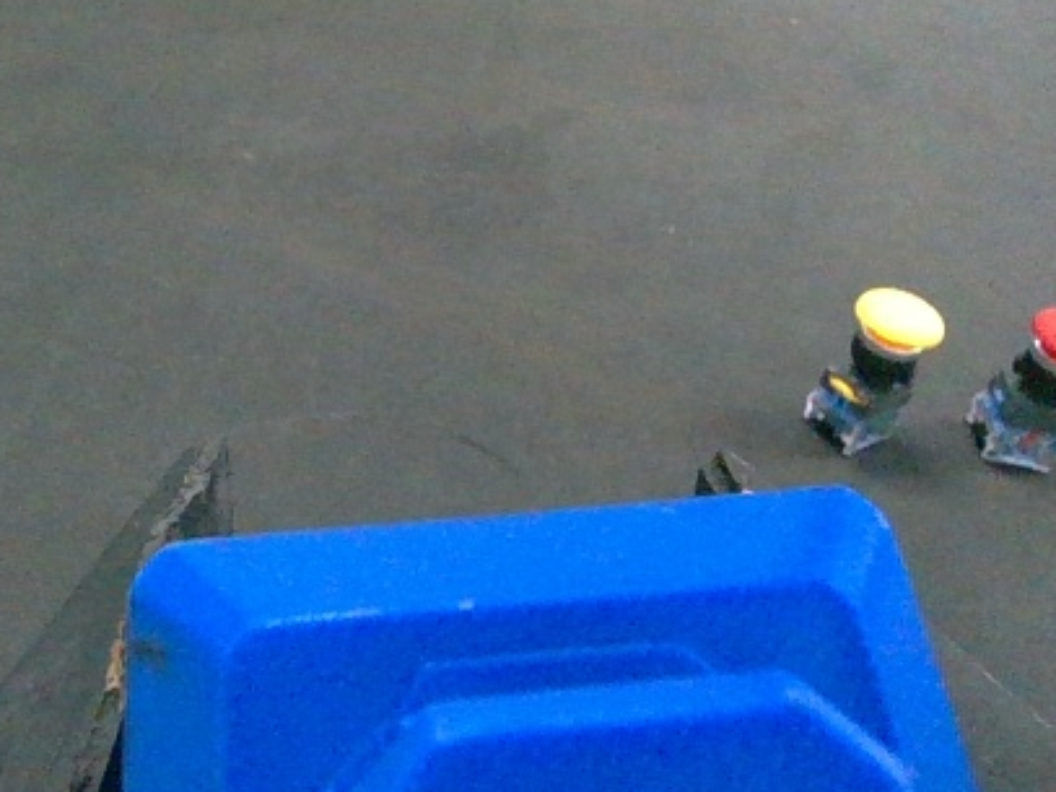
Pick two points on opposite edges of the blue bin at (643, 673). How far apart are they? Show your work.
Actual size ≈ 4.8 cm
Endpoints: (131, 673), (937, 673)
Size in pixels = 937 - 131 = 806 px
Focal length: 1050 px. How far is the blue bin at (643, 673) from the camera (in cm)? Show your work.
Depth = focal length × actual size / size in pixels = 1050 × 4.8 / 806 = 6.3 cm
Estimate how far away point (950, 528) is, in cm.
48.5
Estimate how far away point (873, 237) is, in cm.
69.7
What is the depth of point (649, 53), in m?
0.909
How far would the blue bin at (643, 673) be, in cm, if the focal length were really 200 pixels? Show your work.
Depth = focal length × actual size / size in pixels = 200 × 4.8 / 806 = 1.2 cm
